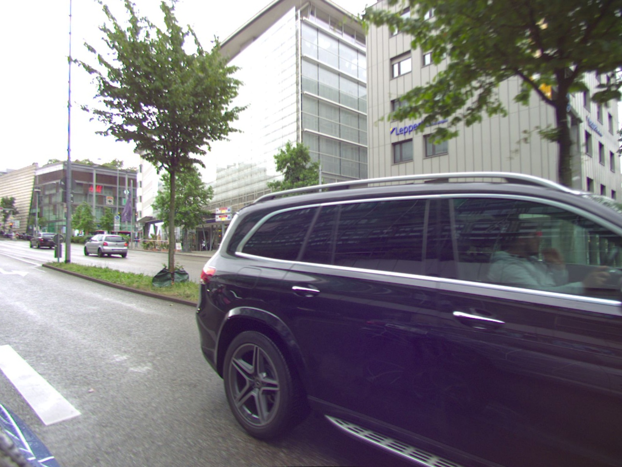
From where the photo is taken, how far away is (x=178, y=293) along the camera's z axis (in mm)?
8957

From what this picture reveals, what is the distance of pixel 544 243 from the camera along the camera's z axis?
275cm

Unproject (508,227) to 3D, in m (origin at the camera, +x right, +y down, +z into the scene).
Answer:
(1.43, -0.04, 2.78)

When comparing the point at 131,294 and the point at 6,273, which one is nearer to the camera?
the point at 131,294

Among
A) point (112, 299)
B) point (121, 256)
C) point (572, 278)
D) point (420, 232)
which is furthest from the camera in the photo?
point (121, 256)

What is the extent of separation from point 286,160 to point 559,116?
20.6 m

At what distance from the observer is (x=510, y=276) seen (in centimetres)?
254

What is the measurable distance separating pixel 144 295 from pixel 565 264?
28.4 ft

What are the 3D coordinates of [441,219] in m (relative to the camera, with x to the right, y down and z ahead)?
(0.74, -0.08, 2.18)

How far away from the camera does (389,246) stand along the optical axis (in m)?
2.26

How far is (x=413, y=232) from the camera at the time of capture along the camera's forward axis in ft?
7.43

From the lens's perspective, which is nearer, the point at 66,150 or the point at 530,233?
the point at 530,233

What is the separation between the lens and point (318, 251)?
2.62 metres

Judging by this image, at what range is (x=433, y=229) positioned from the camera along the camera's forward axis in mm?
2054

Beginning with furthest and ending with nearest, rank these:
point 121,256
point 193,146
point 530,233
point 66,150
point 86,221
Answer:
point 86,221, point 121,256, point 66,150, point 193,146, point 530,233

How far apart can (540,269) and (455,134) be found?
9.55 ft

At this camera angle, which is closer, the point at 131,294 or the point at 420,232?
the point at 420,232

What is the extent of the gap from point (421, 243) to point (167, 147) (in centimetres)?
967

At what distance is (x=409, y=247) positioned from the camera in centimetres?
219

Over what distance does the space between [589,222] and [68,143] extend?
18727 millimetres

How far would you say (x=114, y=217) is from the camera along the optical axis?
5398 centimetres

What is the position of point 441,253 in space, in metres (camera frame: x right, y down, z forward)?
(0.71, 0.11, 2.08)

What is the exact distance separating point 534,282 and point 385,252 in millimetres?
1196
